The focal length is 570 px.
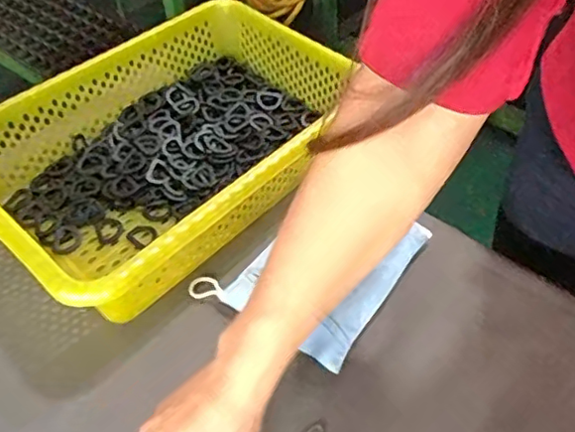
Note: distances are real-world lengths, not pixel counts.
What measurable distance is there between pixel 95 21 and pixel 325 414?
1.375 metres

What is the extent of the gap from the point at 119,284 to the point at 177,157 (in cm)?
20.7

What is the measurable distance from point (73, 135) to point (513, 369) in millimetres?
492

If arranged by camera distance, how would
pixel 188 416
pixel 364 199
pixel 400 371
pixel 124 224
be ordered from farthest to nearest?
pixel 124 224 > pixel 400 371 > pixel 188 416 > pixel 364 199

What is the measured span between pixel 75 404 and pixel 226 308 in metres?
0.130

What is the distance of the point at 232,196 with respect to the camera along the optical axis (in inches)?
19.30

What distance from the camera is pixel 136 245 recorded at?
1.869ft

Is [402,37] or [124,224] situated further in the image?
[124,224]

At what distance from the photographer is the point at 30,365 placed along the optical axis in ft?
1.633

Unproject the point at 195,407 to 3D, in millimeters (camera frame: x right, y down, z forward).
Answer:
(-54, 116, 375)

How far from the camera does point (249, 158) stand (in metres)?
0.617

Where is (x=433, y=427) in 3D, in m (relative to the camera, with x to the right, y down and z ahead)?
(0.110, 0.157, 0.433)

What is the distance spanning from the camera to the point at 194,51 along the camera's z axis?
693mm

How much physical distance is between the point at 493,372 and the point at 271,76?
42.6 centimetres

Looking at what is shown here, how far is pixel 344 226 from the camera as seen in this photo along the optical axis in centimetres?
34.1

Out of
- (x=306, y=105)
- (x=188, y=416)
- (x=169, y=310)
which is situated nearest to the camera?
(x=188, y=416)

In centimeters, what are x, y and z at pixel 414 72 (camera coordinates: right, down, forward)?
(6.5, -7.3, 28.2)

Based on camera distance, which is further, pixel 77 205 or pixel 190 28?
pixel 190 28

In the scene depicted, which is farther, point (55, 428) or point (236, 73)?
point (236, 73)

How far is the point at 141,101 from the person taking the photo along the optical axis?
0.668 metres

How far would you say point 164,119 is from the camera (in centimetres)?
65.3

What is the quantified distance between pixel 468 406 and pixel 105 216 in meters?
0.375

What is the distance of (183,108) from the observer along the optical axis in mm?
664
